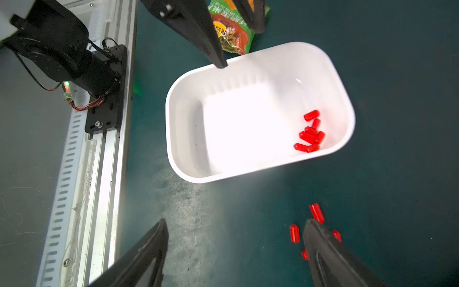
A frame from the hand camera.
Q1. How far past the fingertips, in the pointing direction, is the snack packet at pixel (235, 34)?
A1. 29.3cm more.

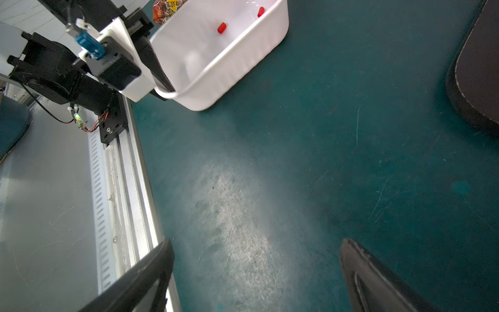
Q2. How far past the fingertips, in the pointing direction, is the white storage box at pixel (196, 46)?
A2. 35.5cm more.

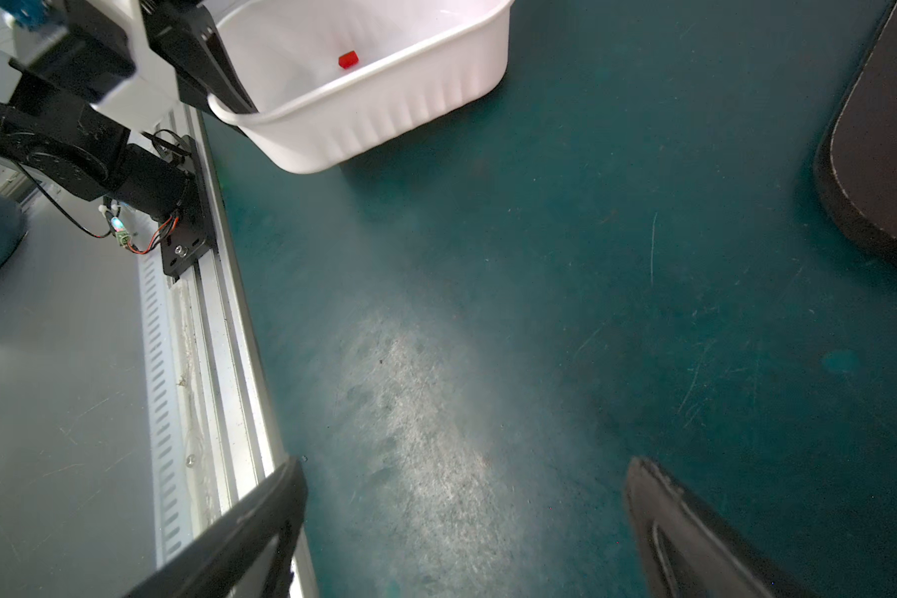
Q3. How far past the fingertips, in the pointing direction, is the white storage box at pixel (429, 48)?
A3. 22.4cm more.

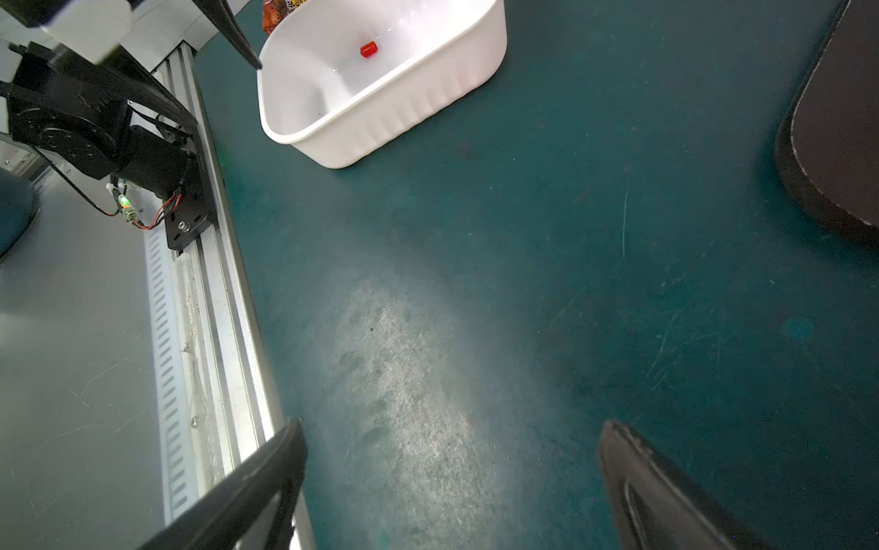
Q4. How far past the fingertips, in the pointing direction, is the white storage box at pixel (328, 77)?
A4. 35.2cm more.

